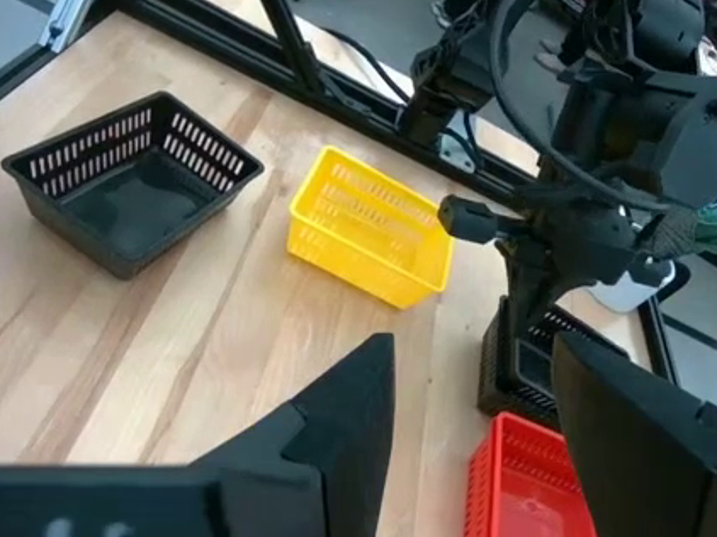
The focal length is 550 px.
If the black basket at 133,177 were picked up and set down at the red basket at 529,525, it would have traveled across the image to the right.
Vertical direction in the photo, the red basket at 529,525 to the black basket at 133,177: up.
